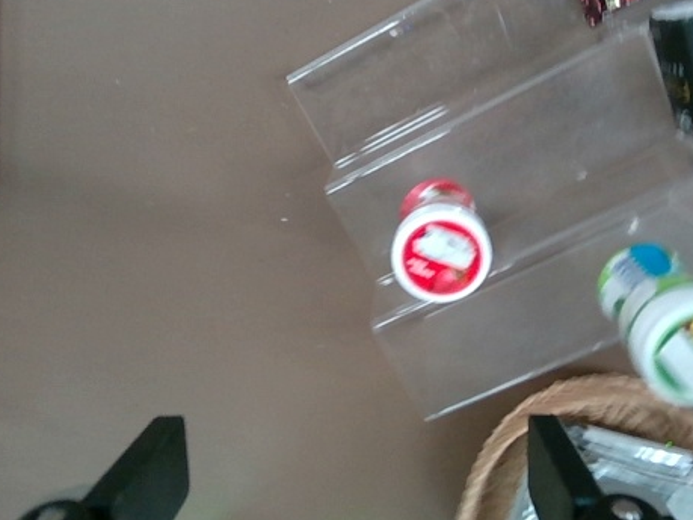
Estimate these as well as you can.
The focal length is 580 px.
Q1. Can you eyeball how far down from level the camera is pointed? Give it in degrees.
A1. roughly 68°

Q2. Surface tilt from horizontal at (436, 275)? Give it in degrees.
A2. roughly 3°

